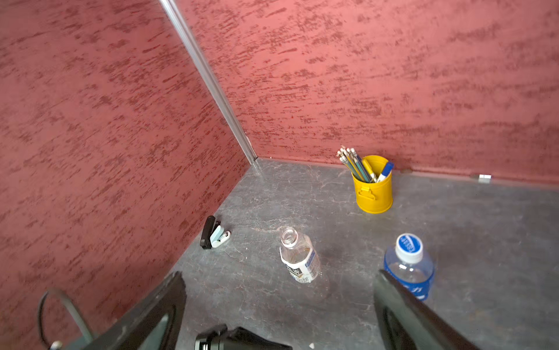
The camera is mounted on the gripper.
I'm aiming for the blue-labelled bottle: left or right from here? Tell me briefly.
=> I'm going with right.
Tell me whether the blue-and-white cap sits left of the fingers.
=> no
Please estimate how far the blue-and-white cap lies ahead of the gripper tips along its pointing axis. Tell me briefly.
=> The blue-and-white cap is 13.1 centimetres ahead.
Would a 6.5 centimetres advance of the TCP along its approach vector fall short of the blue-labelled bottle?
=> yes
